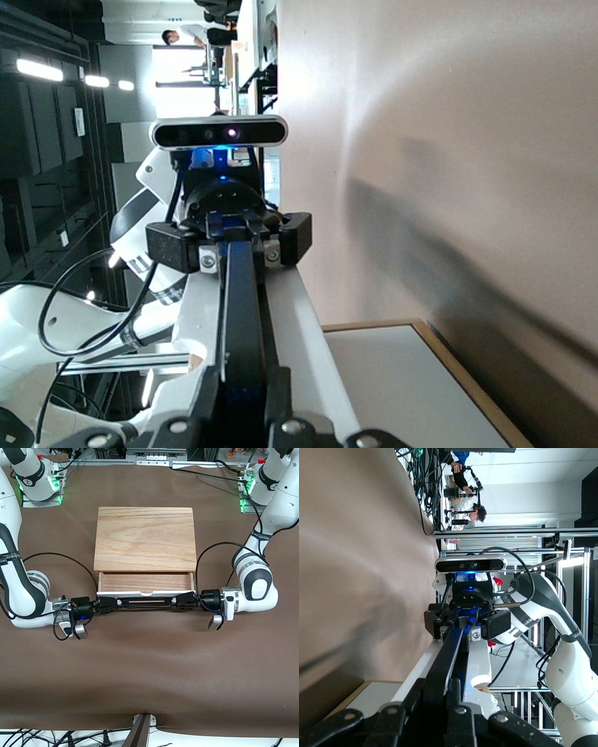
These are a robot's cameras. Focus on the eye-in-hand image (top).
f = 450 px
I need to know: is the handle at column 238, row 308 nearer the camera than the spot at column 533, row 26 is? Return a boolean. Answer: True
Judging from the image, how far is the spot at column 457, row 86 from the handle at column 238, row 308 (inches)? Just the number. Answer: 10.8
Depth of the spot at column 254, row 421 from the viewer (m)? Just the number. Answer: 0.139
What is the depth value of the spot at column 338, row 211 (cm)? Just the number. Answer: 75.3
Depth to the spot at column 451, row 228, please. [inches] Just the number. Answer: 15.2
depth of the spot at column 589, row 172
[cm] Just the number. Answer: 23.6
